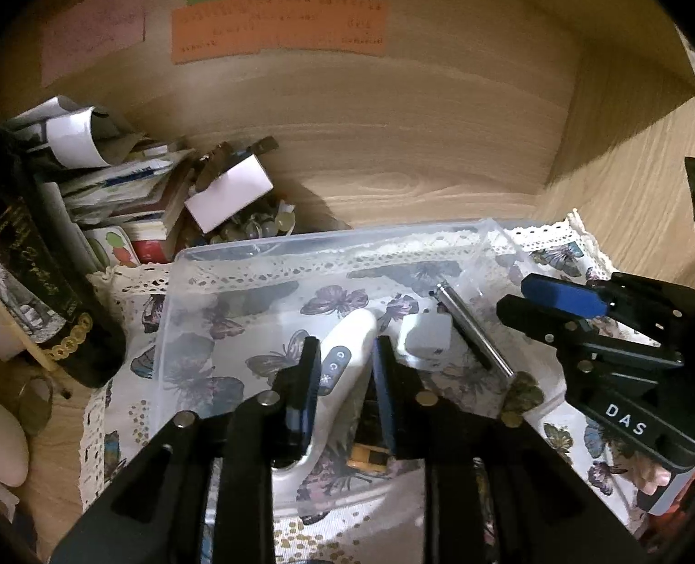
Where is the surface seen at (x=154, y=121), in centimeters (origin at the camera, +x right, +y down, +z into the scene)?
(-19.2, -15.7, 19.3)

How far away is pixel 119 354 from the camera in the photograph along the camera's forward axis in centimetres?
17.2

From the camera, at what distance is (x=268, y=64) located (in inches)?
7.58

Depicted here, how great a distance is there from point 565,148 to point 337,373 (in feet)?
1.494

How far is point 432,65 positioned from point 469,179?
16.5cm

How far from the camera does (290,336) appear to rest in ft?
0.692

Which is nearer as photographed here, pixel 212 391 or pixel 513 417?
pixel 513 417

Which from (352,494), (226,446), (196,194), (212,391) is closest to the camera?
(226,446)

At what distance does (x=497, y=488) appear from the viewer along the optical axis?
4.8 centimetres

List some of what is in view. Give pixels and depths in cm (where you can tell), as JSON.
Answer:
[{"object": "white box", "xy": [232, 192], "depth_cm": 20.5}, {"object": "dark wine bottle", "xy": [33, 263]}, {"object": "metal rod", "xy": [476, 331], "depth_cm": 21.0}, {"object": "white block", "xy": [428, 340], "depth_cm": 17.9}, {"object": "clear plastic bin", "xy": [180, 272]}, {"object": "yellow-and-black toy", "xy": [367, 459], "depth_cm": 13.9}]

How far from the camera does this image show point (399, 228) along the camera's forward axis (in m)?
0.202

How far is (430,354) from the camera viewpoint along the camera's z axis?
179 mm

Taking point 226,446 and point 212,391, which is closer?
point 226,446

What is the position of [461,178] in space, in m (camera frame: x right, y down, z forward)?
(0.152, -0.138, 0.334)

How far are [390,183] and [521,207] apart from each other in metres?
0.250

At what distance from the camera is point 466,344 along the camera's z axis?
21.4 centimetres

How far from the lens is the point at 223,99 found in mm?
204

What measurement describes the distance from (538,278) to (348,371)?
136mm
